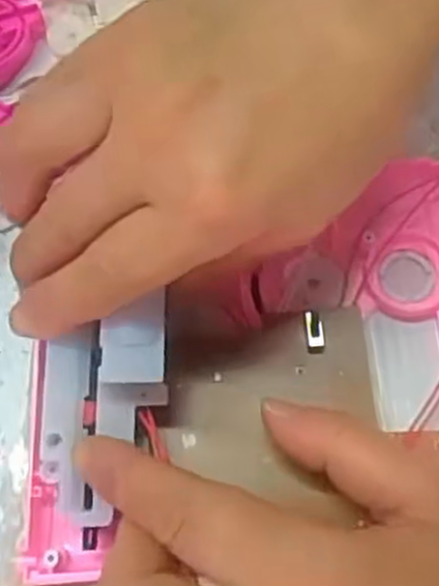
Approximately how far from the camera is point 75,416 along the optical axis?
239mm

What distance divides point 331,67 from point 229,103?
31mm

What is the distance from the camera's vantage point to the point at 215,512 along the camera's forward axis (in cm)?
20.6

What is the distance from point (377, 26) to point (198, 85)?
0.06 metres

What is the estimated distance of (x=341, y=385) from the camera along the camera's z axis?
0.26 meters

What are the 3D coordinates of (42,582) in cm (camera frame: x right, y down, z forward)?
(-5.3, 8.5, 24.2)

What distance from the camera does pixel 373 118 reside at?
201 millimetres

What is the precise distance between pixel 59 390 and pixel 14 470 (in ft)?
0.14

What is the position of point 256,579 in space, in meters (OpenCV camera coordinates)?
(0.009, 0.068, 0.194)

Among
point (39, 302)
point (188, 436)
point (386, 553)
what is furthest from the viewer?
point (188, 436)

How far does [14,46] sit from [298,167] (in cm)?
20.2

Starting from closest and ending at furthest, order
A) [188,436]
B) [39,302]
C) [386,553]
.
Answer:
1. [386,553]
2. [39,302]
3. [188,436]

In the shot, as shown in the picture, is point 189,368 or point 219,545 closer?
point 219,545

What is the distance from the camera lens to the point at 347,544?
195 mm

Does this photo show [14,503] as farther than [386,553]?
Yes

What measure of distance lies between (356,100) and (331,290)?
0.306 ft

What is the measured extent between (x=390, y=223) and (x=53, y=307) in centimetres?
12.5

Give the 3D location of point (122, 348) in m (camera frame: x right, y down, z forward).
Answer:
(-0.029, 0.016, 0.228)

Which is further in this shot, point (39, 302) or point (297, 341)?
point (297, 341)

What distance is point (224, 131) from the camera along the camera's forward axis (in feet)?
0.62

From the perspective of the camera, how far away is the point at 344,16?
201mm

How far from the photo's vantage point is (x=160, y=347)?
0.757 ft

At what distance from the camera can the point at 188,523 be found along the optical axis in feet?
0.67
